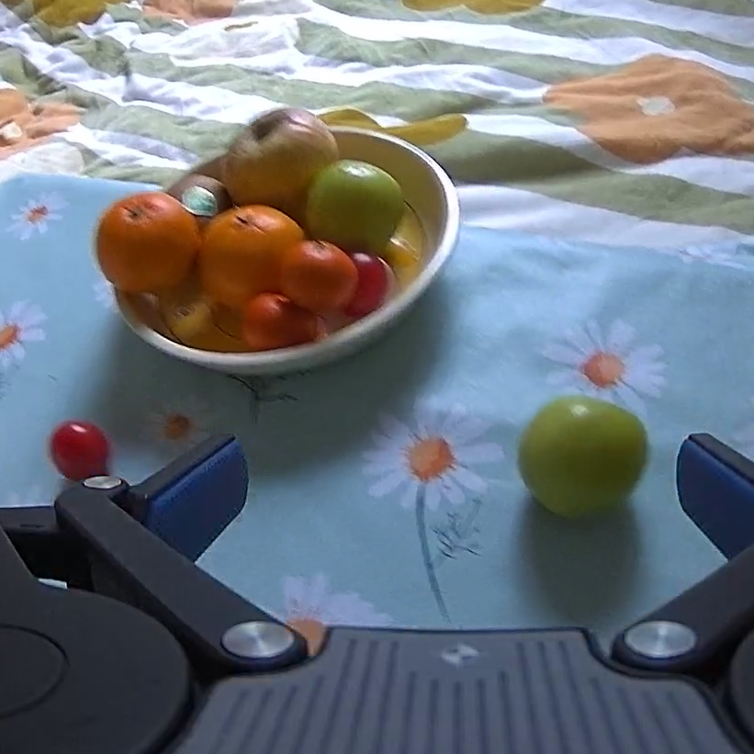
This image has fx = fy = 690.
Query: If the cherry tomato at [77, 445] is towed to the left on screen, is it being pulled toward the green apple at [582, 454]?
Result: no
Query: Quick one: tapping the green apple to move it nearer the cherry tomato at [77, 445]. right or left side, as seen in the image?
Result: right
